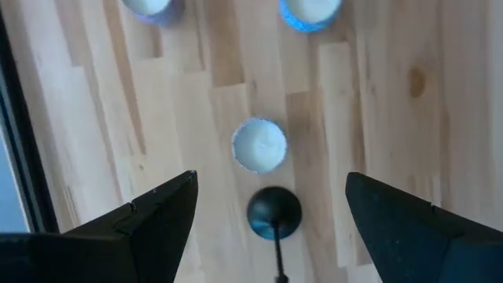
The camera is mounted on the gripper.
how far do I still have to push forward to be even with the small black metal candlestick holder at [274, 214]
Tell me briefly.

Approx. 16.2 centimeters.

In the gripper's own frame, where vertically is the small black metal candlestick holder at [274, 214] compared with the gripper's line of pointing? Tell me briefly.

Nudge it 12.9 centimeters down.

